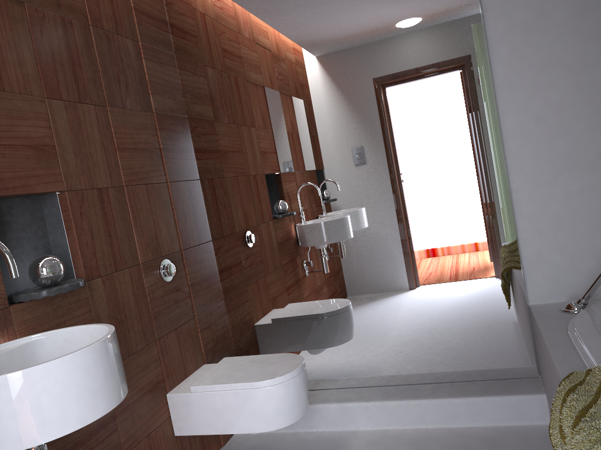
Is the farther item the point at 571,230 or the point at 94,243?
the point at 571,230

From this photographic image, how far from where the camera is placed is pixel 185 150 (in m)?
2.55

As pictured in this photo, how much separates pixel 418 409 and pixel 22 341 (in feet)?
5.30

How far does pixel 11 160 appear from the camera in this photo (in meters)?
1.58

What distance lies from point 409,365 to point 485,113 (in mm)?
1188

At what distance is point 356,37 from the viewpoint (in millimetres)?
2324

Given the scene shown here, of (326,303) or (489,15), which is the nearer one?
(489,15)

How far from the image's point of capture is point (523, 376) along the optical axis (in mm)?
2291

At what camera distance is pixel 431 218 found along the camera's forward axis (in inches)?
91.5

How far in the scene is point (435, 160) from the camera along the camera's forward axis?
2.29 metres

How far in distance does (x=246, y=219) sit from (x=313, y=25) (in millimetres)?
968

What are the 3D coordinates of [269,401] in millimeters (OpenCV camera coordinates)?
(-118, 674, 1991)

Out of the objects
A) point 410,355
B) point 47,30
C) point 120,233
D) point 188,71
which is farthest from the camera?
point 188,71

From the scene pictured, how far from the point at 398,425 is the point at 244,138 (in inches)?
59.7

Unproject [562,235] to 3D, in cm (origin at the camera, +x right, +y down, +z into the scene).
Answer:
(110, 5, 219)

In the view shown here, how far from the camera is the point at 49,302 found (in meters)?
1.63

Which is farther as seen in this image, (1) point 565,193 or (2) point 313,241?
(2) point 313,241

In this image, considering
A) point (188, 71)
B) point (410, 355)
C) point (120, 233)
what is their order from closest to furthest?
1. point (120, 233)
2. point (410, 355)
3. point (188, 71)

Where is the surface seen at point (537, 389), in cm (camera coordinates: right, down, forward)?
(99, 69, 217)

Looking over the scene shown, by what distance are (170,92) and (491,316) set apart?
1811 mm

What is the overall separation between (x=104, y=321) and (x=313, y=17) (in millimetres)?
1583

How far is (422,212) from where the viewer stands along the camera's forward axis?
2.33m

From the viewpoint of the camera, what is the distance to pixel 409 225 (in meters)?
2.36
